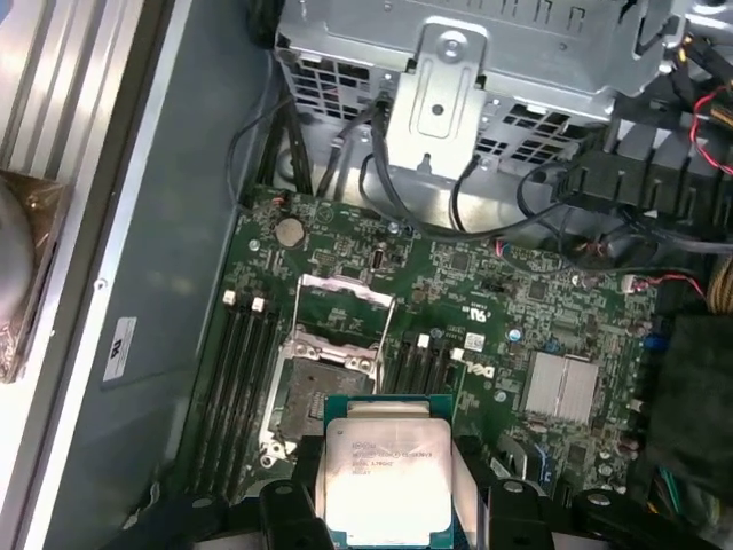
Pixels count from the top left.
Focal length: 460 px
Question: Find the distance between the point at (252, 26) and the camera. Roughly is fine.
Answer: 27 centimeters

Question: closer to camera: the point at (139, 296) or the point at (507, 408)?
Answer: the point at (139, 296)

Question: Report the depth value at the point at (667, 125). Roughly is fine.
Answer: 24 centimeters

